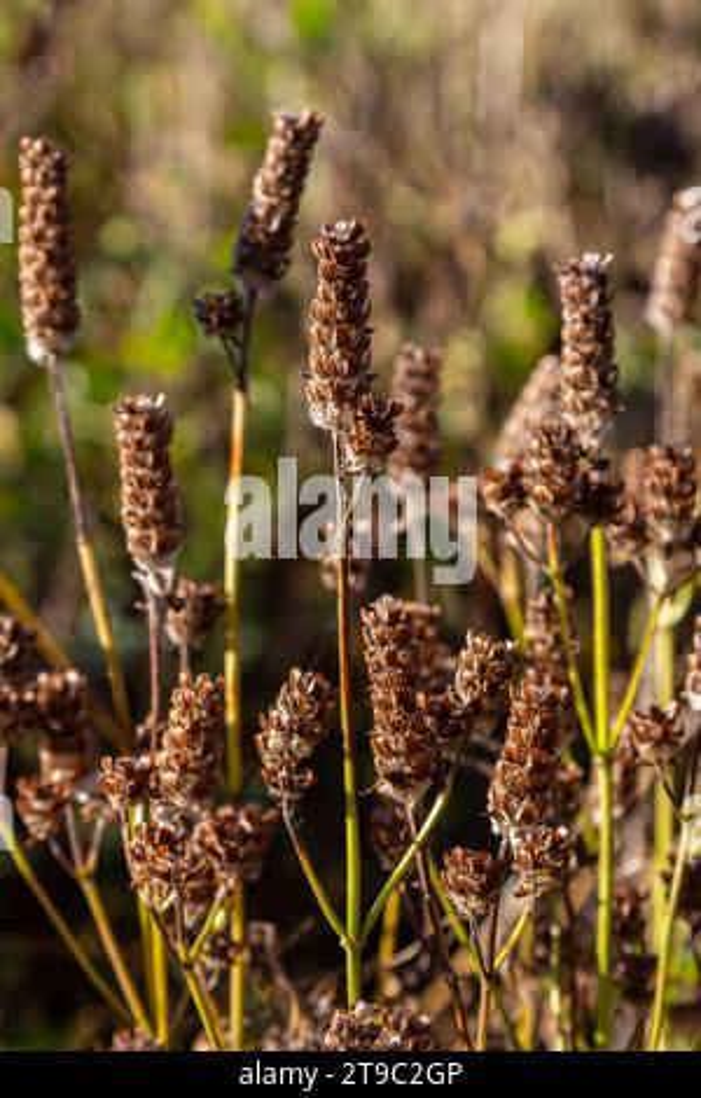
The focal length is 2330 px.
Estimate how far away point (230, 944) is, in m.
0.374
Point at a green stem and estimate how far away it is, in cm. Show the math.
Position in the image: (568, 638)
Opposite edges: (547, 529), (592, 753)
Size in the image = √((592 − 547)² + (753 − 529)²) = 228 px
True size ≈ 3.5 cm
Distance = focal length × true size ÷ size in the image = 2330 × 3.5 ÷ 228 = 35.8 cm
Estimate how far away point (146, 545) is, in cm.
35.2
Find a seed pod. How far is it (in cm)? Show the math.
Position in the image: (45, 251)
Opposite edges: (40, 139), (45, 360)
Size in the image = √((45 − 40)² + (360 − 139)²) = 221 px
True size ≈ 3.6 cm
Distance = focal length × true size ÷ size in the image = 2330 × 3.6 ÷ 221 = 38.0 cm
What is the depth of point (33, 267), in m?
0.379
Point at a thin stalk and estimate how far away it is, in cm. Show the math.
Position in the image: (349, 746)
Opposite edges: (335, 438), (354, 1003)
Size in the image = √((354 − 335)² + (1003 − 438)²) = 565 px
True size ≈ 8.0 cm
Distance = focal length × true size ÷ size in the image = 2330 × 8.0 ÷ 565 = 33.0 cm
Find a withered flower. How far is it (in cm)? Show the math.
Position in the image: (276, 199)
Opposite edges: (253, 288), (302, 110)
Size in the image = √((302 − 253)² + (288 − 110)²) = 185 px
True size ≈ 3.0 cm
Distance = focal length × true size ÷ size in the image = 2330 × 3.0 ÷ 185 = 37.8 cm
